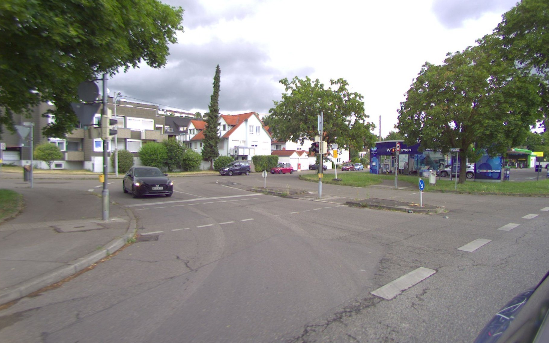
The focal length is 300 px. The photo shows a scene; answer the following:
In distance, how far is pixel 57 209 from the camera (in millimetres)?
9381

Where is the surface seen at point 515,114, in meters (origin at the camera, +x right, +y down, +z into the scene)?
(14.15, -3.24, 17.82)

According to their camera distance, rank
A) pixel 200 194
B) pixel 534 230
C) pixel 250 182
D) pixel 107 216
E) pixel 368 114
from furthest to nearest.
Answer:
pixel 368 114 → pixel 250 182 → pixel 200 194 → pixel 107 216 → pixel 534 230

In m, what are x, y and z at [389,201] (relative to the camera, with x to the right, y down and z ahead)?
(4.73, 1.19, 12.47)

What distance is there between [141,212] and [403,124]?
20.2 metres

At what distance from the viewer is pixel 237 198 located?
14102 mm

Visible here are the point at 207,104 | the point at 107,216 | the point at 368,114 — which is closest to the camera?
the point at 107,216

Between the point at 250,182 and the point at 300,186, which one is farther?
the point at 250,182

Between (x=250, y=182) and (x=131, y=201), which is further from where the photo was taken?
(x=250, y=182)

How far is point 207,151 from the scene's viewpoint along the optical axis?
1671 inches

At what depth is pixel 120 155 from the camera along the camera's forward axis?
111 feet

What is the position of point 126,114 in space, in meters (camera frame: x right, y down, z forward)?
(-18.81, -7.02, 37.35)

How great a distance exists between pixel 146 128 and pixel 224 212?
33.8 m

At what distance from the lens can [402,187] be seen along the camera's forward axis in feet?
67.5

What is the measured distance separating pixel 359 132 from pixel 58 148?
108ft

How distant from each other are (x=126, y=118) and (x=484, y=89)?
36974 millimetres

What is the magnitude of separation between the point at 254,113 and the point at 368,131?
87.4ft

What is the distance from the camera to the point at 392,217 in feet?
31.4

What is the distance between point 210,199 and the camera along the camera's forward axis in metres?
13.5

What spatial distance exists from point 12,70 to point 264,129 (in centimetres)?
5045

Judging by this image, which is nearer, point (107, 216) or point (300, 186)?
point (107, 216)

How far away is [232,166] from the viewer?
37.4m

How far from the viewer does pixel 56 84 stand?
9246 mm
